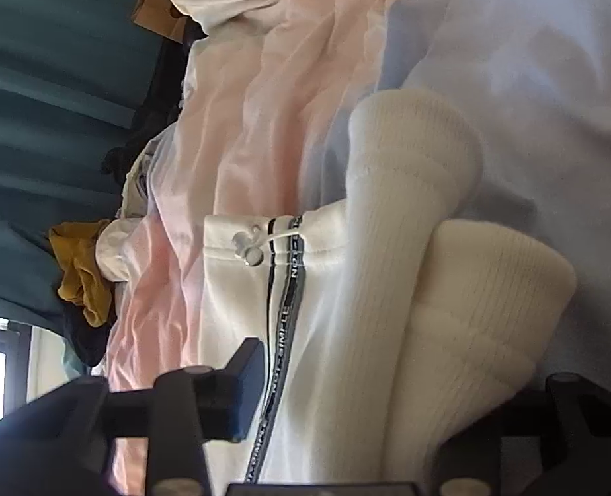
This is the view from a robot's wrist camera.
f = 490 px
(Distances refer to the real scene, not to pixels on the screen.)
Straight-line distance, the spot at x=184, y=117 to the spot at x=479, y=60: 333 mm.
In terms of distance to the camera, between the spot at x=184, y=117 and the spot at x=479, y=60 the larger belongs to the spot at x=184, y=117.
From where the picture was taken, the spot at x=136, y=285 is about 468 mm away.
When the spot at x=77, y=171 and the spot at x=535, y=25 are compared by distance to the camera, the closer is the spot at x=535, y=25.
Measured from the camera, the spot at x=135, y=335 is 446 mm away.
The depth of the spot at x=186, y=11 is 588 mm.
